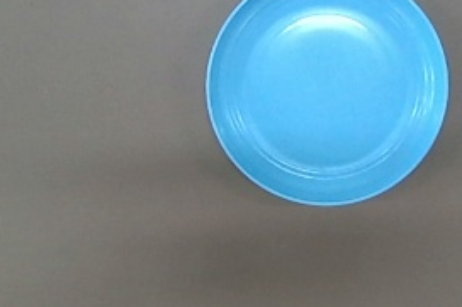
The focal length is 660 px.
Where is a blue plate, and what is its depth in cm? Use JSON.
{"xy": [326, 65], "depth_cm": 55.2}
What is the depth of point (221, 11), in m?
0.551
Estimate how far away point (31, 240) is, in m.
0.588
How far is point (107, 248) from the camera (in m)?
0.588
